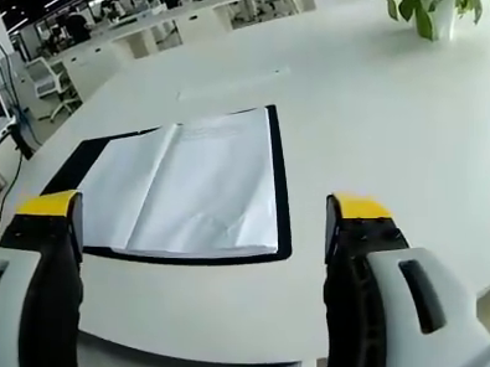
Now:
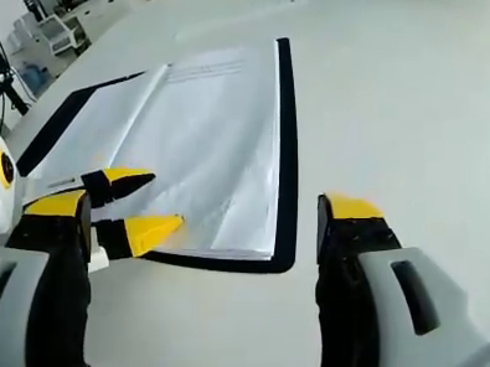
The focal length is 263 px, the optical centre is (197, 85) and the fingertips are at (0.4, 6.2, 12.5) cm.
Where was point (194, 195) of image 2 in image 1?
[215, 217]
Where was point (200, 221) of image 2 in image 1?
[222, 232]
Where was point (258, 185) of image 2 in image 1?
[263, 207]
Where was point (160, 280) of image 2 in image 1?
[185, 278]
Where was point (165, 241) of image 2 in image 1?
[196, 247]
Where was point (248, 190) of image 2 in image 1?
[256, 210]
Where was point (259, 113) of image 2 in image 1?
[258, 163]
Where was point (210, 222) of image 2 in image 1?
[230, 232]
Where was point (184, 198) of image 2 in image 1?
[207, 222]
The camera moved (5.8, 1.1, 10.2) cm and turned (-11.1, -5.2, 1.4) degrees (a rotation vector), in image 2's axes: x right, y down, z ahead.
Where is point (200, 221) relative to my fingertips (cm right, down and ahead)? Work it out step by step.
In image 1: (222, 232)
Lens distortion: too large to triangulate
Estimated depth ≈ 17.7 cm
Right of the camera ≈ 0.2 cm
Down from the camera ≈ 10.2 cm
From the fingertips = (right, down, depth) − fingertips = (0.2, 10.2, 17.7) − (0.4, 6.2, 12.5) = (-0.2, 4.0, 5.2) cm
Between the fingers? no
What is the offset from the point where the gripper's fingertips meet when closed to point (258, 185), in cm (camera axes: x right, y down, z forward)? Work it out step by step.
In image 1: (263, 207)
Lens distortion: too large to triangulate
Estimated depth ≈ 18.4 cm
Right of the camera ≈ 4.6 cm
Down from the camera ≈ 7.6 cm
From the fingertips = (right, down, depth) − fingertips = (4.6, 7.6, 18.4) − (0.4, 6.2, 12.5) = (4.2, 1.4, 5.9) cm
Between the fingers? no
